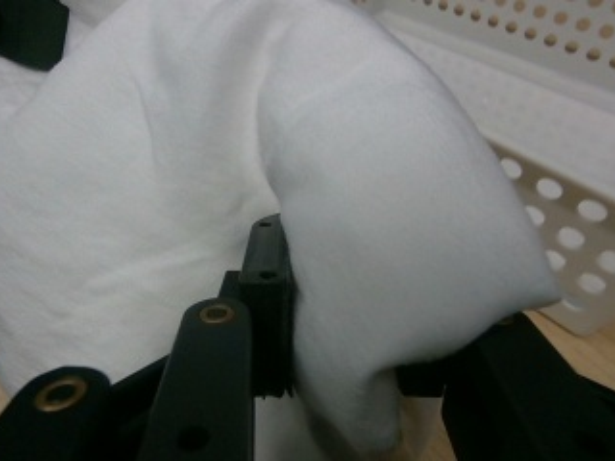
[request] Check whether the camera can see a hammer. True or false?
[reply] false
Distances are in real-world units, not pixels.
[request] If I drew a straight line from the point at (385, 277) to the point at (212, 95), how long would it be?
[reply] ~5.8 cm
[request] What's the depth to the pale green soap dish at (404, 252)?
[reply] No pale green soap dish in view, so I can't say.
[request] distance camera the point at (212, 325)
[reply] ~6.6 cm
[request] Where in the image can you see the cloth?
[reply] (362, 260)
